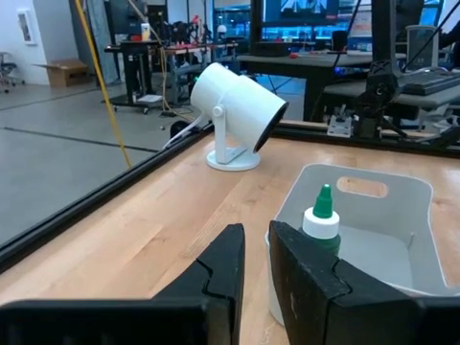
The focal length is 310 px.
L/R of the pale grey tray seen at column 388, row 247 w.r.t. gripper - Right
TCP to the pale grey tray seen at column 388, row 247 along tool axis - 8.5 in
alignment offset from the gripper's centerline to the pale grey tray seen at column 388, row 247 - Right by 7.1 in, down by 5.8 in
